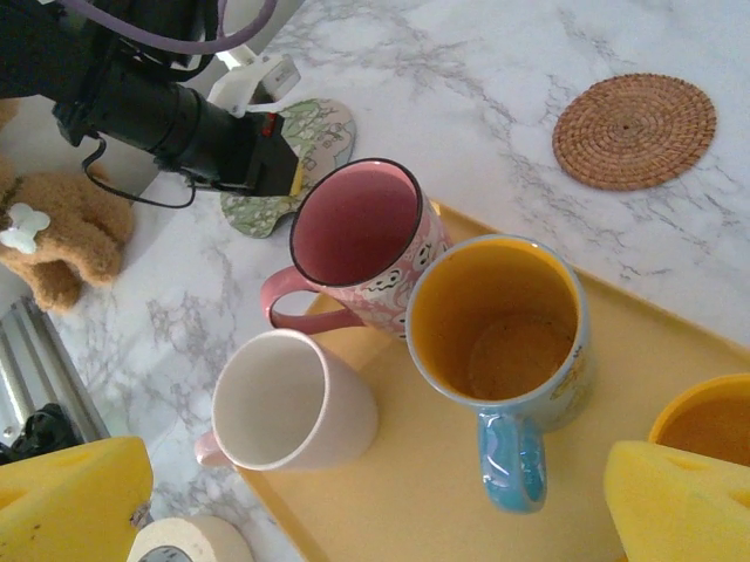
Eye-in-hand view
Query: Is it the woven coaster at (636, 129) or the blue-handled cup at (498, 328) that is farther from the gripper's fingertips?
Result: the woven coaster
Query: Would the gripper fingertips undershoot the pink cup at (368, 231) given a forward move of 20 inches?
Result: no
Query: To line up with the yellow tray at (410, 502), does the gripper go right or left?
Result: right
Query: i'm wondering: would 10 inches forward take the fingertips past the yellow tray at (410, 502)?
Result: yes
